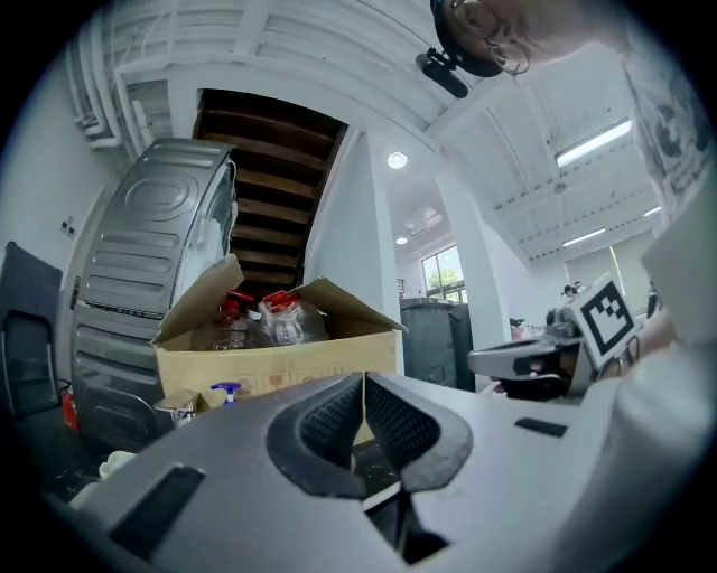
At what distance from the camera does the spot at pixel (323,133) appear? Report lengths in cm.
approx. 116.1 centimeters
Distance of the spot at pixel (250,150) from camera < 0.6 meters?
no
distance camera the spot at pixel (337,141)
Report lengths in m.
approx. 1.202 meters
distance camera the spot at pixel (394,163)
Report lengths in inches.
approx. 121.2 inches
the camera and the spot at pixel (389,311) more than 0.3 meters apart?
yes
